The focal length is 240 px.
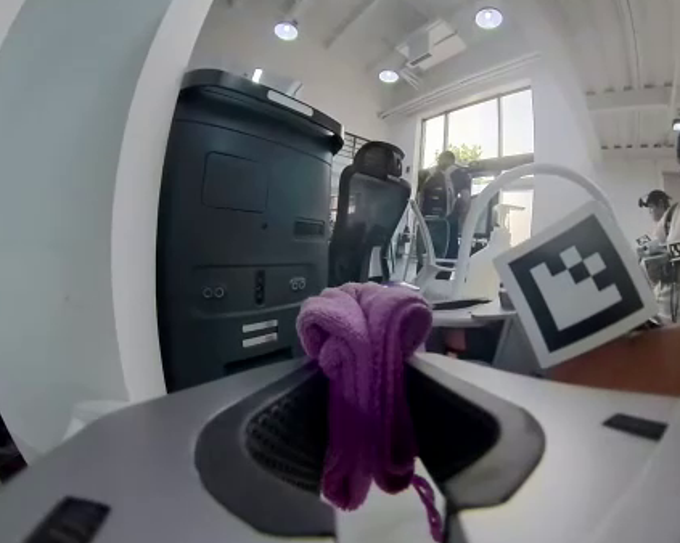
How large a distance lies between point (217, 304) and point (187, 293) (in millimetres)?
74

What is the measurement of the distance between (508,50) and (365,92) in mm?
3735

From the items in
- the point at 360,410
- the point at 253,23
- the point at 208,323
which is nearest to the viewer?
the point at 360,410

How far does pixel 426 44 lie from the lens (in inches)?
131.86

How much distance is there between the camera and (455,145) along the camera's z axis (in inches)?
199.56

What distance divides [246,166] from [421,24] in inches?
236.93

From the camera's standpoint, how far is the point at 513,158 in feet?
12.854

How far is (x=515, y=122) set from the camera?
3.709m

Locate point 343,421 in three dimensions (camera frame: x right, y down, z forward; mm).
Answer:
(1, 64, 97)

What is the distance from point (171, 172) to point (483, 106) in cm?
627.7

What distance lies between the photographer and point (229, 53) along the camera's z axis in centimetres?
389.5

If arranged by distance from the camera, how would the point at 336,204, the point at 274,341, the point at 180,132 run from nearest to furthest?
the point at 180,132 → the point at 274,341 → the point at 336,204

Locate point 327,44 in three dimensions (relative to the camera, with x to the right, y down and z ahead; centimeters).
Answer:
(-41.9, -546.1, 438.6)

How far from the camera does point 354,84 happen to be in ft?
17.224

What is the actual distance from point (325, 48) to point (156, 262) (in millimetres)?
6802

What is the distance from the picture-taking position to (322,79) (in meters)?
4.920

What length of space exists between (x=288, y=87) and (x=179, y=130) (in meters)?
6.218

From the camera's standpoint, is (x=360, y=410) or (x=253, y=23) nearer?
(x=360, y=410)

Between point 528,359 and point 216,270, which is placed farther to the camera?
point 216,270

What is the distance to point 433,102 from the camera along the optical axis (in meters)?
4.833

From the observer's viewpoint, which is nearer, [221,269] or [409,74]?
[221,269]

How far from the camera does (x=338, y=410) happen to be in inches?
3.85

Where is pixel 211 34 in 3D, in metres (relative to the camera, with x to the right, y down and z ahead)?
(-2.928, -4.950, 3.460)
